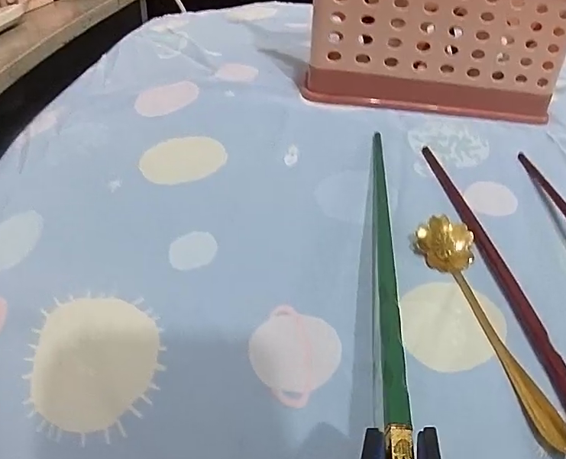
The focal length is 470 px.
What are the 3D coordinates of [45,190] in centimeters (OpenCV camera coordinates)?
(-14.8, -2.9, 26.4)

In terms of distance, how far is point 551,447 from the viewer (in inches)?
5.09

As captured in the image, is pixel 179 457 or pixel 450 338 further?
pixel 450 338

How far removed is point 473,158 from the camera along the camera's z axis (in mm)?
263

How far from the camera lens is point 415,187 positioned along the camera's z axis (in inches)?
9.52

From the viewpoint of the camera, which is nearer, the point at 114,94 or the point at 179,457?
the point at 179,457

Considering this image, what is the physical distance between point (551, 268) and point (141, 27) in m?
0.52

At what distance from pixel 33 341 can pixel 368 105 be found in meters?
0.25

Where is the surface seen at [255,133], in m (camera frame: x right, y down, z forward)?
(-0.019, -0.060, 0.289)

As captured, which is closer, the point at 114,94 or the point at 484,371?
the point at 484,371

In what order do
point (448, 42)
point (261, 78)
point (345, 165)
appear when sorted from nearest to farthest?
point (345, 165) → point (448, 42) → point (261, 78)

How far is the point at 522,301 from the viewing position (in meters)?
0.18

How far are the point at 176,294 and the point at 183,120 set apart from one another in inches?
5.98

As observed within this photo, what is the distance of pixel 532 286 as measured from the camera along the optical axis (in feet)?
0.61

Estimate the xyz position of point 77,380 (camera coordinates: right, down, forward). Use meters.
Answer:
(-0.084, 0.054, 0.166)

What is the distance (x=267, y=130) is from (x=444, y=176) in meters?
0.11

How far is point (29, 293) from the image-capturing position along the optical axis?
203 millimetres

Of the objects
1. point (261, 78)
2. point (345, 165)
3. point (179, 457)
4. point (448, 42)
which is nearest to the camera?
point (179, 457)

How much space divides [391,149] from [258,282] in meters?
0.12

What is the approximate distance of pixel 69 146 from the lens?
30.1 cm

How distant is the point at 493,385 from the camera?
0.15 m

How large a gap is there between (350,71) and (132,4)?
1.406ft

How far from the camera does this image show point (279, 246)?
0.21 metres
